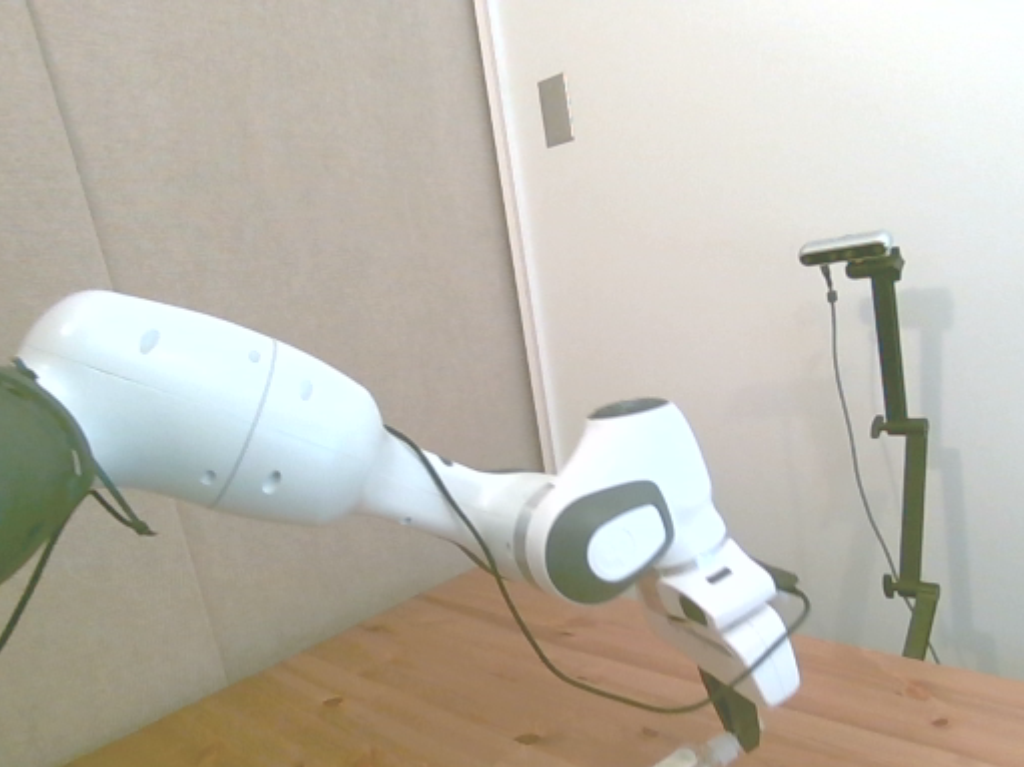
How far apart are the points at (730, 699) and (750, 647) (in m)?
0.119
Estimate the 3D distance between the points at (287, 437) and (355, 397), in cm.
5.2
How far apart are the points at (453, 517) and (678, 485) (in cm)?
18.2
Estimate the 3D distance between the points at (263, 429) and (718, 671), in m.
0.424
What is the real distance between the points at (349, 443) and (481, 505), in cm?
19.8
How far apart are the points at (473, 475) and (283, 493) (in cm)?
21.3
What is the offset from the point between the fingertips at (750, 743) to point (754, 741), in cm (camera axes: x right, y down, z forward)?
0.2, -0.5, -1.1
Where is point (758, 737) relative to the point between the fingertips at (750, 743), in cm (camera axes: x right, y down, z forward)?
0.6, -0.9, -1.0
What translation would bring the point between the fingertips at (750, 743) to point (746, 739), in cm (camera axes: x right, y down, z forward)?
-0.7, -0.9, -1.7
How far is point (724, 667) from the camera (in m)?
0.664
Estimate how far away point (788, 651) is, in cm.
61.8
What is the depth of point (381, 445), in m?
0.505
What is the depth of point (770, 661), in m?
0.612
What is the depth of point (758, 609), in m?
0.613
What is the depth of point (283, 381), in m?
0.445
